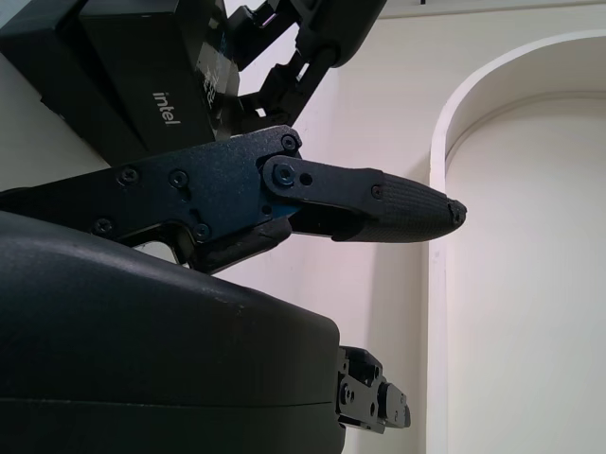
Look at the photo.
Estimate, in the real 3D scene, the distance from the spot at pixel (439, 31) to the spot at pixel (493, 243).
1) 0.369 metres 2) 0.169 metres 3) 0.806 metres
Answer:
3) 0.806 metres
Estimate how far from the lens the spot at pixel (561, 423) is.
1) 0.388 metres 2) 0.689 metres
Answer:
2) 0.689 metres
Tell me which of the spot at pixel (570, 358) and the spot at pixel (379, 43) is more distant from the lens.
1) the spot at pixel (379, 43) 2) the spot at pixel (570, 358)
Answer:
1) the spot at pixel (379, 43)
